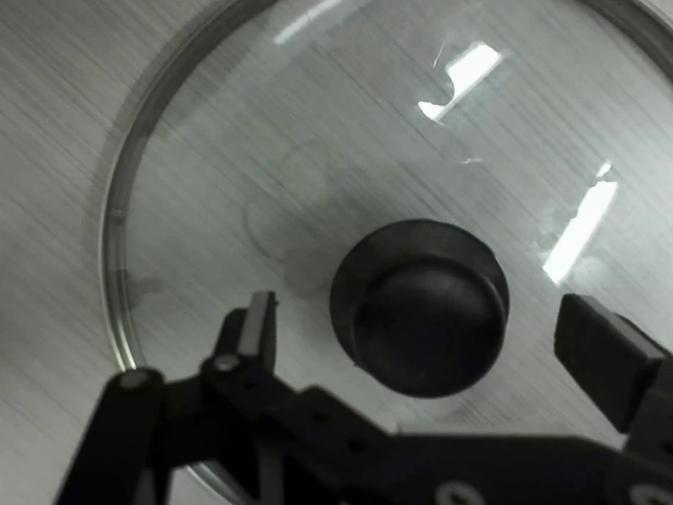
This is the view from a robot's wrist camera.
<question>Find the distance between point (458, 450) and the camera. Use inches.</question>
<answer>3.7 in</answer>
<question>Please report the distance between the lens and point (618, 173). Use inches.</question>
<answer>7.7 in</answer>
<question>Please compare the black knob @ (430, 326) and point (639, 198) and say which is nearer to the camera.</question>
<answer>the black knob @ (430, 326)</answer>
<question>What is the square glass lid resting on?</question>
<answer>The lid is round; a grey surface.</answer>
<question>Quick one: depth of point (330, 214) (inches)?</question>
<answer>8.1 in</answer>
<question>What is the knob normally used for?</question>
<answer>Lifting the lid by hand.</answer>
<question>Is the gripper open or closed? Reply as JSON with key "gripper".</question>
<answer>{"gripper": "open"}</answer>
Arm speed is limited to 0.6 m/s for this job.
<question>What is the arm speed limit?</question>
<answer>The arm speed limit is 0.6 m/s.</answer>
